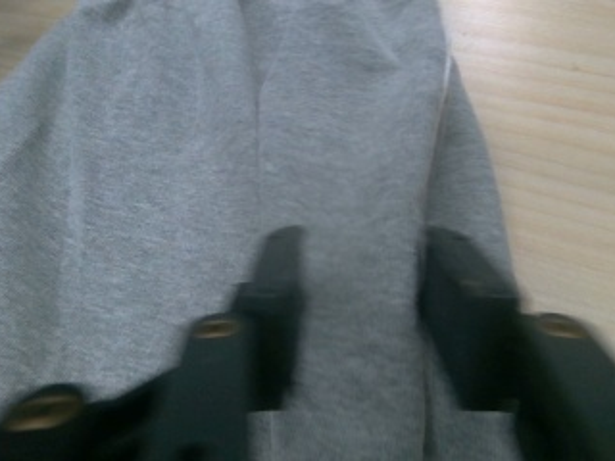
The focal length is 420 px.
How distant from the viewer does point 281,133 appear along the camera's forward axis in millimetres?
171

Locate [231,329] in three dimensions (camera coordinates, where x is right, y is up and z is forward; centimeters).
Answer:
(-1.2, -1.6, 6.8)

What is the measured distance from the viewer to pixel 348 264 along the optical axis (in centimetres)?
12.5

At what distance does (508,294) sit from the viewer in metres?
0.069

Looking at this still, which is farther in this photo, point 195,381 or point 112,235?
point 112,235

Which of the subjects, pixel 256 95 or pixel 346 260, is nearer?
pixel 346 260

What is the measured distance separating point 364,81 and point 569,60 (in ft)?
0.294

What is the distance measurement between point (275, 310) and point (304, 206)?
3.22 inches

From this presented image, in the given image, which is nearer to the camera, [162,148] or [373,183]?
[373,183]

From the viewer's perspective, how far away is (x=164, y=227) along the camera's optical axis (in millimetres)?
159

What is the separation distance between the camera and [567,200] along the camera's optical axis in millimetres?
147

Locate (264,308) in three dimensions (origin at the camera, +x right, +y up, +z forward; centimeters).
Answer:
(-0.7, -1.3, 7.2)

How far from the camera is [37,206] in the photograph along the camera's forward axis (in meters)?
0.175

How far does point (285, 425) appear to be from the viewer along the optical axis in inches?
3.92

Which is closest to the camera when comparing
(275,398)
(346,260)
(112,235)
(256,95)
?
(275,398)

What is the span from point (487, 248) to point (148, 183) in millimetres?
131

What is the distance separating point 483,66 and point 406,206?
0.092 m

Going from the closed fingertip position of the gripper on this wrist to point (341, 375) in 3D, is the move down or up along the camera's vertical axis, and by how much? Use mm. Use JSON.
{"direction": "down", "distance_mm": 29}

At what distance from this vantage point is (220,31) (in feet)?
0.650

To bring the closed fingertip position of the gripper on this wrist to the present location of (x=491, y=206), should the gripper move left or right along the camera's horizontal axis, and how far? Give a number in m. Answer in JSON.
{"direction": "right", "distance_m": 0.049}

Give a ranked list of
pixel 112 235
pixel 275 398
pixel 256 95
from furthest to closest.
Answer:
pixel 256 95
pixel 112 235
pixel 275 398

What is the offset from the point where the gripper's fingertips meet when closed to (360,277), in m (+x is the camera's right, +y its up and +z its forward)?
(0.002, -0.007, 0.008)

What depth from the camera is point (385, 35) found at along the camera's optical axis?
0.185m

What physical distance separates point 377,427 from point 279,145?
112 millimetres

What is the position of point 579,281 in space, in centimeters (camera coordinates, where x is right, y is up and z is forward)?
(9.0, -1.7, 13.4)

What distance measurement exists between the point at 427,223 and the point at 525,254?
0.125 ft

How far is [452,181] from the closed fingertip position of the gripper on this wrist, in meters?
0.055
